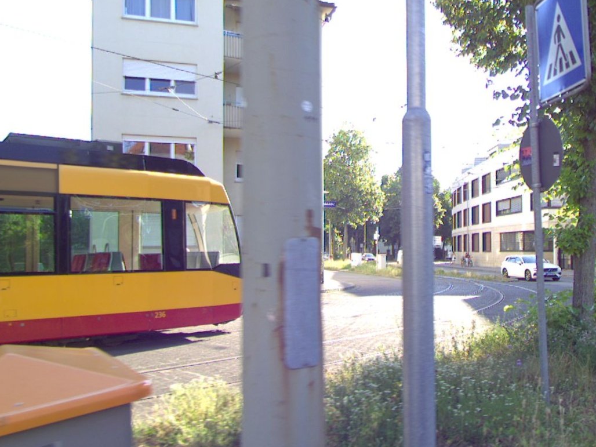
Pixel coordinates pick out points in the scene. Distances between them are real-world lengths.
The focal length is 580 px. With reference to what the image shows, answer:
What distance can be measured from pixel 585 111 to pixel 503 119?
1335 mm

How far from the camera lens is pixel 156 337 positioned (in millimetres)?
11106

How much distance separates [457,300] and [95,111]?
51.6ft

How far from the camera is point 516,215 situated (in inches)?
2030

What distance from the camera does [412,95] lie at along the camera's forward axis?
2.81 meters

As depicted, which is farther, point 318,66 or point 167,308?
point 167,308

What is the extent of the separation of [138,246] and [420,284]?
17863mm

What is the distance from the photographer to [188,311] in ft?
35.1

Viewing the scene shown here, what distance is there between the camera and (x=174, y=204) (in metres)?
10.7

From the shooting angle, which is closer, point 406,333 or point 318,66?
point 318,66

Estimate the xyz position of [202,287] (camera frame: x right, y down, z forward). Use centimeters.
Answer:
(-177, 116, 1090)

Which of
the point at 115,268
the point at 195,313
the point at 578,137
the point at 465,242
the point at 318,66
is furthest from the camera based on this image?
the point at 465,242

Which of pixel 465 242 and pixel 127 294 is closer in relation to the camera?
pixel 127 294

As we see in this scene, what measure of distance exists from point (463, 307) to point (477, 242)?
50.6m

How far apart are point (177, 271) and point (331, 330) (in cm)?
324

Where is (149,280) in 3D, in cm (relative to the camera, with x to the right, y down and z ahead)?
(-257, 96, 1022)

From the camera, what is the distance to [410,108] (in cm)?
281

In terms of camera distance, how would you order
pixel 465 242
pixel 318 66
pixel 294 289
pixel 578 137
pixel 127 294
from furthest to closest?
pixel 465 242 > pixel 294 289 > pixel 127 294 > pixel 578 137 > pixel 318 66

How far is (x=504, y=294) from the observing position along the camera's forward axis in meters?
20.7

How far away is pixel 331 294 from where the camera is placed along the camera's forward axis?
2141 centimetres

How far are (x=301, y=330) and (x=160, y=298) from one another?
9.32 ft

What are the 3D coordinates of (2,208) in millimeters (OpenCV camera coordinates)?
(-4499, -218, 9088)

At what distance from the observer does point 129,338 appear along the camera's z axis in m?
10.9
